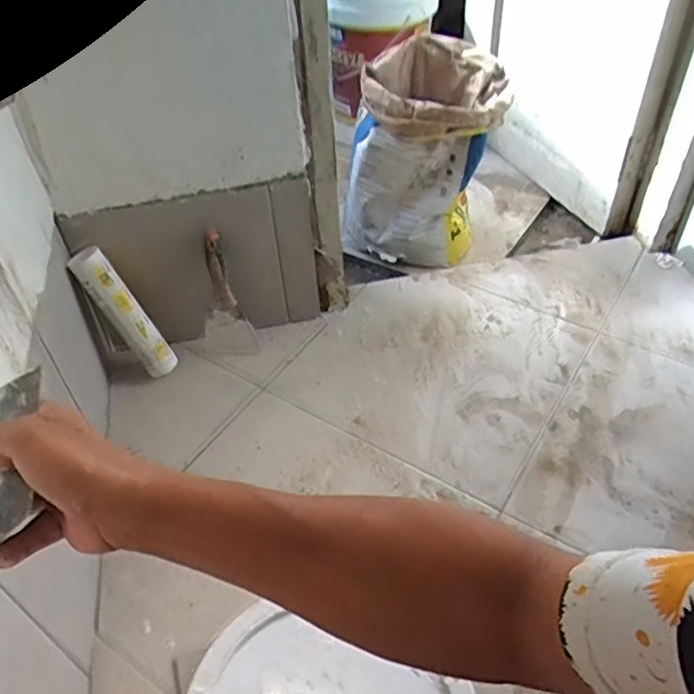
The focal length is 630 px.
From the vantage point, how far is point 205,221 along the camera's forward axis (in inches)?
37.79

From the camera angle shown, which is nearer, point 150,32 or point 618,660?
point 618,660

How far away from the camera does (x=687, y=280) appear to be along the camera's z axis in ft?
3.96

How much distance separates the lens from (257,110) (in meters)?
0.86

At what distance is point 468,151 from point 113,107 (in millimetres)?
620

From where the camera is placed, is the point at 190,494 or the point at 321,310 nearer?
the point at 190,494

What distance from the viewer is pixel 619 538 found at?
83.5cm

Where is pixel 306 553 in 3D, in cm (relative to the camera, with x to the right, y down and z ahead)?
(-2.3, 11.8, 36.0)

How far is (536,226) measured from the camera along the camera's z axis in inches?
58.34

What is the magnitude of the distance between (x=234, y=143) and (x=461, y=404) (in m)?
0.52

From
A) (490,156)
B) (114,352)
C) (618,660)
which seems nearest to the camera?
(618,660)

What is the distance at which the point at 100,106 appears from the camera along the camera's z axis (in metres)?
0.83

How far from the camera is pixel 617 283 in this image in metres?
1.18

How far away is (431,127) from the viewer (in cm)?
102.9

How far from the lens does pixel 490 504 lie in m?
0.85

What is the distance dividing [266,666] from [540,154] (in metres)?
1.28

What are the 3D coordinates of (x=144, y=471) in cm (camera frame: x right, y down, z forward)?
(-11.5, 7.1, 36.0)

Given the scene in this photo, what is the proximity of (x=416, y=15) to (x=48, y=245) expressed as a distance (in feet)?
4.12

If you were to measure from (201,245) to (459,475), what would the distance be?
51.8cm

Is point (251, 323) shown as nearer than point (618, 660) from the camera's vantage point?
No

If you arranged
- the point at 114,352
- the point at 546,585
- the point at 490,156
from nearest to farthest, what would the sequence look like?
the point at 546,585 < the point at 114,352 < the point at 490,156

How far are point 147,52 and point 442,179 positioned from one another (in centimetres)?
60.0

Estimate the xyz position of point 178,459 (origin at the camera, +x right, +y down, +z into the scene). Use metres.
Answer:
(-0.253, 0.169, 0.948)
